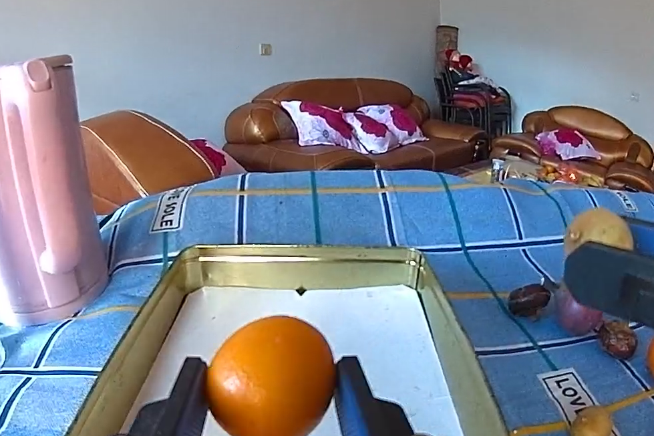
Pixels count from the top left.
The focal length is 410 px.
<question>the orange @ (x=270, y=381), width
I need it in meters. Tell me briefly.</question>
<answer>Somewhere near 0.034 m.</answer>
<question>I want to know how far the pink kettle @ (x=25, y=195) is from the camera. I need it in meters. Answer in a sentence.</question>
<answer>The pink kettle @ (x=25, y=195) sits about 0.276 m away.</answer>
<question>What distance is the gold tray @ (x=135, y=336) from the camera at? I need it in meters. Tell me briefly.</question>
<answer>Close to 0.240 m.</answer>
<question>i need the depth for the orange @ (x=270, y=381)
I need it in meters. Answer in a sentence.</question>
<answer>It's about 0.101 m away.</answer>
